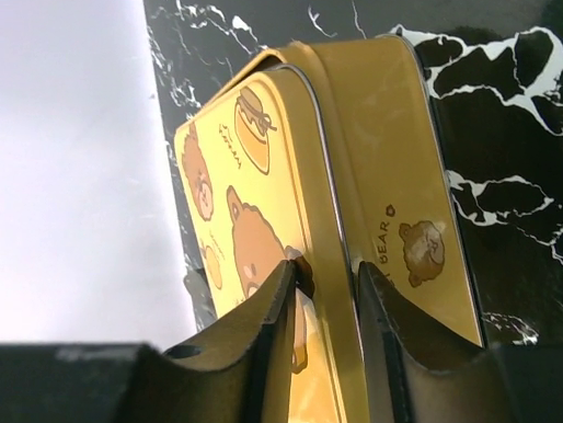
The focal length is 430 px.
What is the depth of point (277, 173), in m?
0.154
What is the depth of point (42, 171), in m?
0.571
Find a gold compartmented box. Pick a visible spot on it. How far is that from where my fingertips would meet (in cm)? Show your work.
Where the fingertips would meet: pixel (327, 272), depth ≈ 14.9 cm
Gold compartmented box: pixel (310, 159), depth ≈ 14.4 cm
Ahead = object depth - fingertip depth = 14.4 - 14.9 = -0.5 cm
Right of the fingertips ≈ -0.6 cm
Down from the fingertips ≈ -3.8 cm
Total distance = √(ahead² + right² + down²) = √((-0.5)² + (-0.6)² + (-3.8)²) = 3.9 cm
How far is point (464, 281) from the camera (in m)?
0.178
